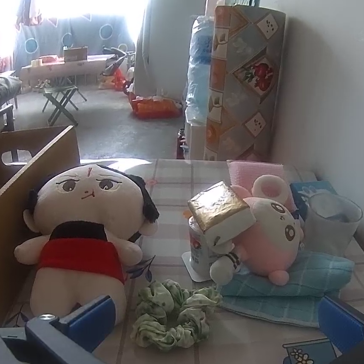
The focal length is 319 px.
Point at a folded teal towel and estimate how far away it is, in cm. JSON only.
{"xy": [288, 281], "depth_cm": 33.5}
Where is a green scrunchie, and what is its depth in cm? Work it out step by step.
Position in the image: (173, 315)
Edges: (135, 309), (209, 323)
Size in the image = √((209 - 135)² + (323 - 309)²) = 75 px
Actual size ≈ 7.0 cm
Distance = focal length · actual size / size in the image = 319 · 7.0 / 75 = 29.8 cm
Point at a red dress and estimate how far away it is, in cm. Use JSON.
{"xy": [80, 243], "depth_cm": 29.7}
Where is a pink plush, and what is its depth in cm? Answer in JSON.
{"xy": [267, 243], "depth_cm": 33.7}
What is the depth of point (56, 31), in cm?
299.2
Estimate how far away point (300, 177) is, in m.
0.614
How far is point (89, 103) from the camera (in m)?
2.647
